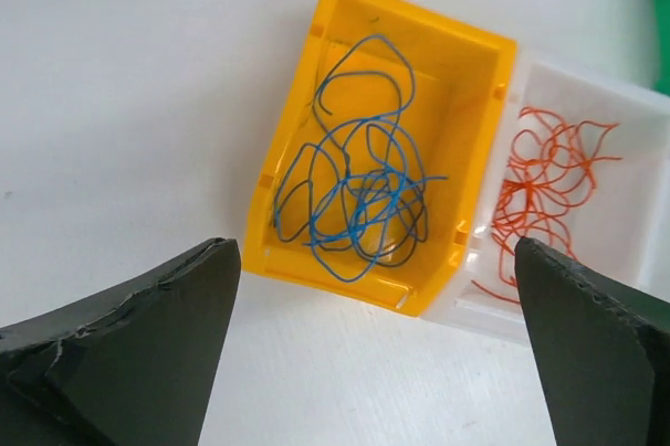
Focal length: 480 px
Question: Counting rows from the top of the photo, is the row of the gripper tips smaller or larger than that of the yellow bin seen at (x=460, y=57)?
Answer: Larger.

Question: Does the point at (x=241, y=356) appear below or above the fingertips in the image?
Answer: Below.

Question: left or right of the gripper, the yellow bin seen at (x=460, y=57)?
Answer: Right.

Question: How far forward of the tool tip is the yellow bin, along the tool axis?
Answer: 176 millimetres.

